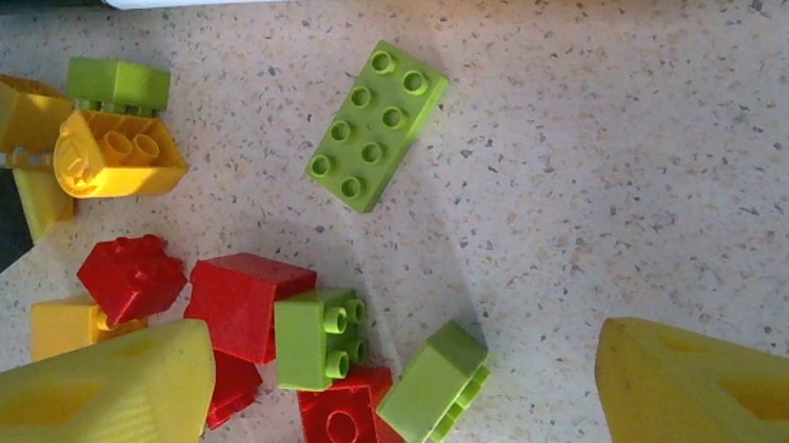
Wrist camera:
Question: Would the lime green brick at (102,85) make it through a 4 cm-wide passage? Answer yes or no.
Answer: Yes

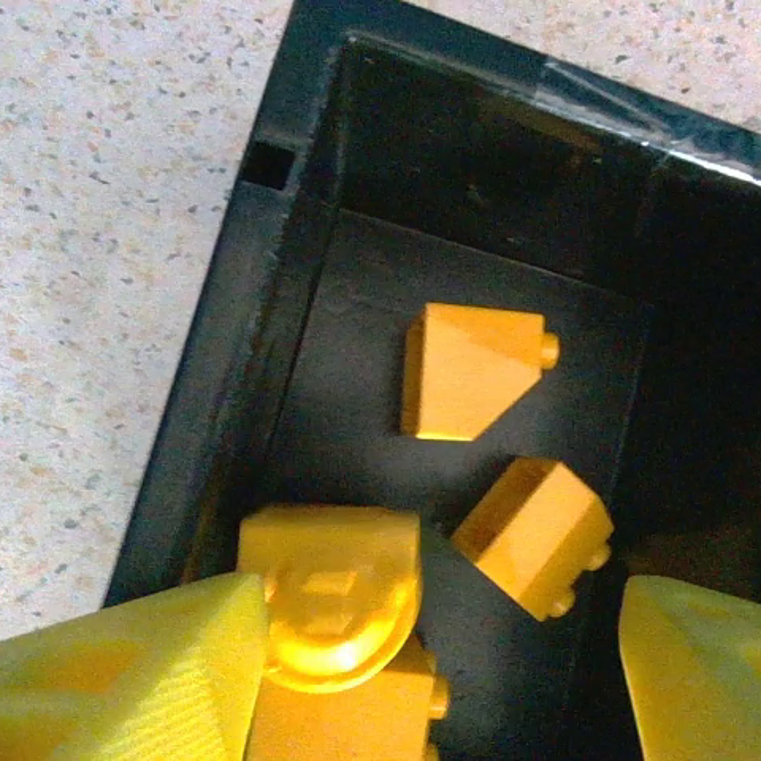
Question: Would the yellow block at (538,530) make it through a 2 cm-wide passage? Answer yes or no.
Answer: No

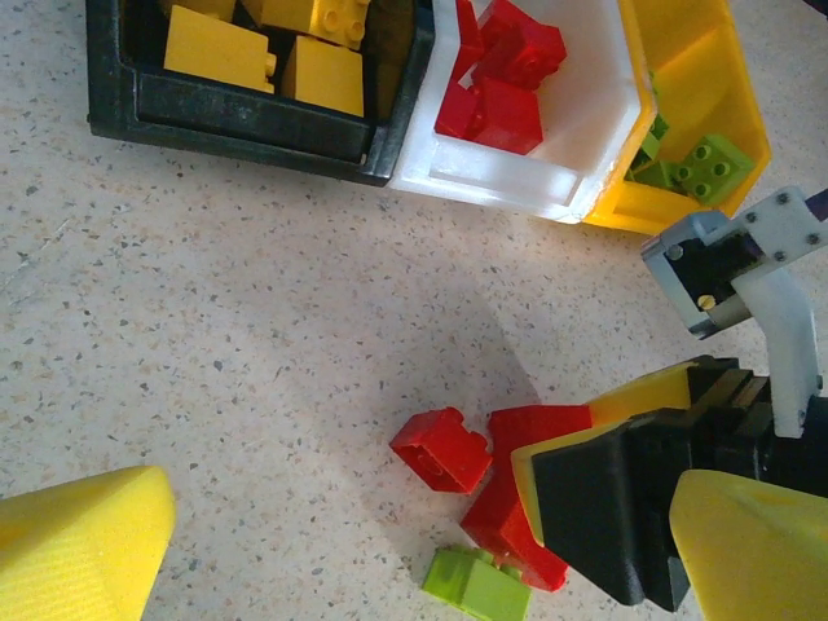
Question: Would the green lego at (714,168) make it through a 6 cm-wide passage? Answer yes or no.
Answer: Yes

